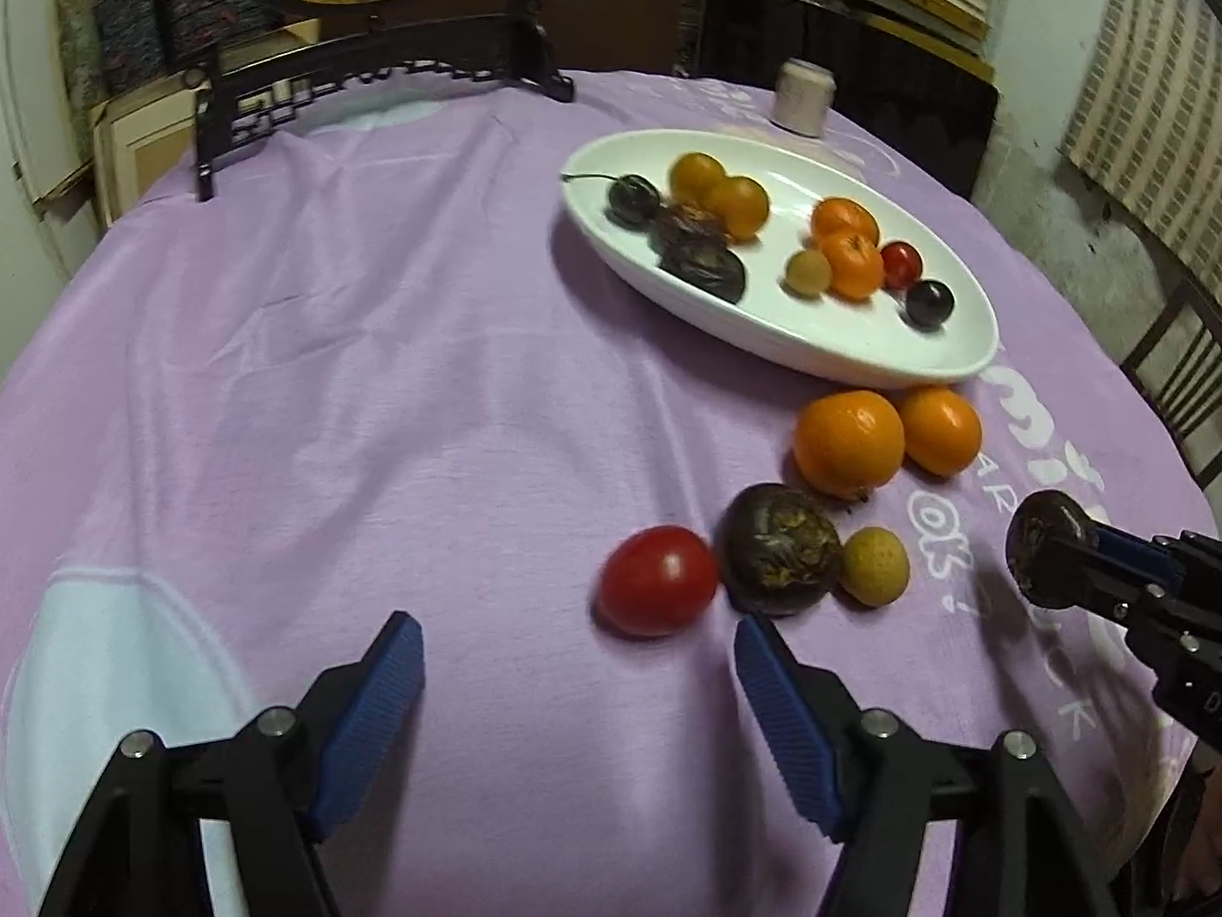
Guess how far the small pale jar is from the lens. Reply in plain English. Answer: The small pale jar sits about 0.428 m away.
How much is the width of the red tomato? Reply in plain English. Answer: Close to 0.032 m.
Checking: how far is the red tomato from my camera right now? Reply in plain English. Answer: That's 0.128 m.
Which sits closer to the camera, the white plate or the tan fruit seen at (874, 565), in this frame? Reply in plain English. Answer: The tan fruit, I think.
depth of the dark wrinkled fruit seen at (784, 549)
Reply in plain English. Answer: The depth is 0.138 m.
